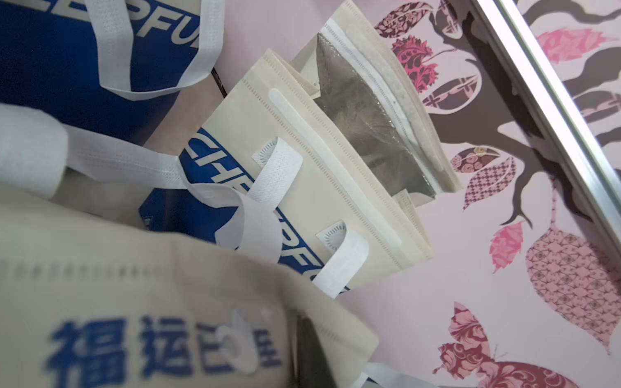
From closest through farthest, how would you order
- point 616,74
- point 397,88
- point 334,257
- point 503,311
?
1. point 334,257
2. point 397,88
3. point 616,74
4. point 503,311

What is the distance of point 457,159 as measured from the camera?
436mm

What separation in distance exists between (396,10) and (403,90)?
0.230 metres

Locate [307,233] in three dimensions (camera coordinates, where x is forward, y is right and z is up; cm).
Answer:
(24.4, -0.3, -3.1)

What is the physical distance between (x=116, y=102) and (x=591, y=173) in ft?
1.712

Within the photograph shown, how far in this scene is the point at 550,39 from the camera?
1.152 feet

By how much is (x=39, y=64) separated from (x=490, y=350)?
2.165 ft

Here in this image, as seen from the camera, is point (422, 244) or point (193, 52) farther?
point (193, 52)

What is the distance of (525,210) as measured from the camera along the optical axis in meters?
0.416

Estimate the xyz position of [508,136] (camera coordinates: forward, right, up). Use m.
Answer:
(0.401, 0.272, 0.075)

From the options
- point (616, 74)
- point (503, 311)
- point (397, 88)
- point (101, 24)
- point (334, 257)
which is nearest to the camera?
point (101, 24)

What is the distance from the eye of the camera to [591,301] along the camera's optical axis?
413 mm

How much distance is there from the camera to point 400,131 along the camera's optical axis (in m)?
0.277

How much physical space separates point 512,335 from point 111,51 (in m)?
0.611

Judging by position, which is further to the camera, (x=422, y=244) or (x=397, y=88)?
(x=397, y=88)

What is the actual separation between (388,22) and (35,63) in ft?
1.403

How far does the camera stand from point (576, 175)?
0.358 meters

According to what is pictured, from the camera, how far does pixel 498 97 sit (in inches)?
15.44

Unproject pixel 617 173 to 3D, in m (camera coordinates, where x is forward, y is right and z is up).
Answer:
(0.362, 0.369, 0.024)

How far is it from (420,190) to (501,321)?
334 millimetres

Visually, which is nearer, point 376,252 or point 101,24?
point 101,24

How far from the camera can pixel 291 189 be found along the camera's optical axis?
0.750 feet

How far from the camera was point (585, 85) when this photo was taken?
1.152ft
